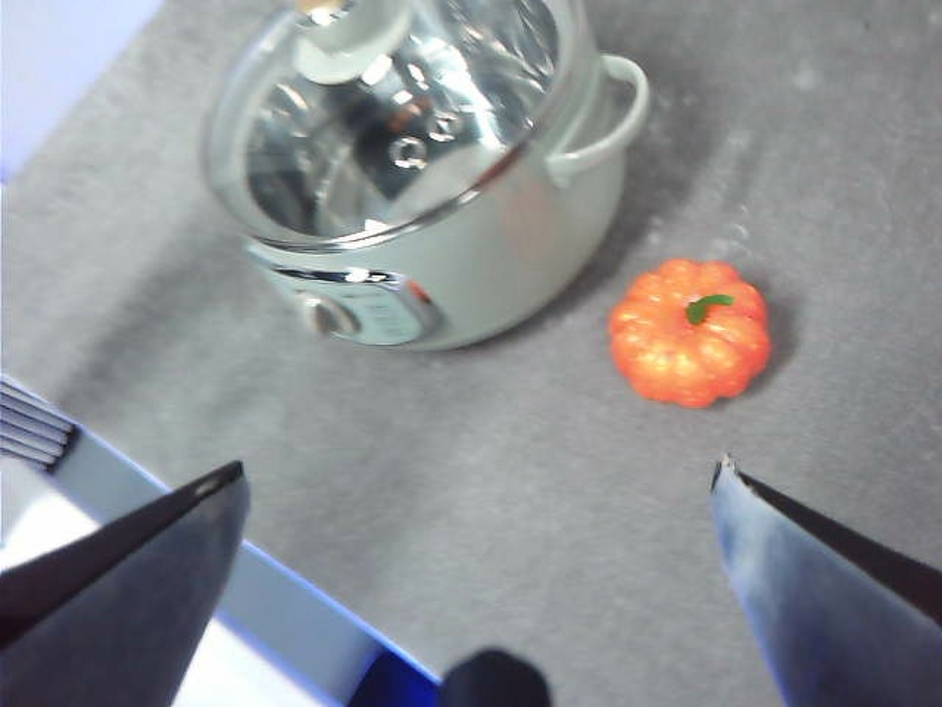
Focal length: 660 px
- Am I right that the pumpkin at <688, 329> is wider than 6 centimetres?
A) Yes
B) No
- A
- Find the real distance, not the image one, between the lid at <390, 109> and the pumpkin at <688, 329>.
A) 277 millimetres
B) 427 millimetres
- A
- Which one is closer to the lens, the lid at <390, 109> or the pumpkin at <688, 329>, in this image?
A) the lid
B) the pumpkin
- B
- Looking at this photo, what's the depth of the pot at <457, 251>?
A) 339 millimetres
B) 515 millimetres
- A
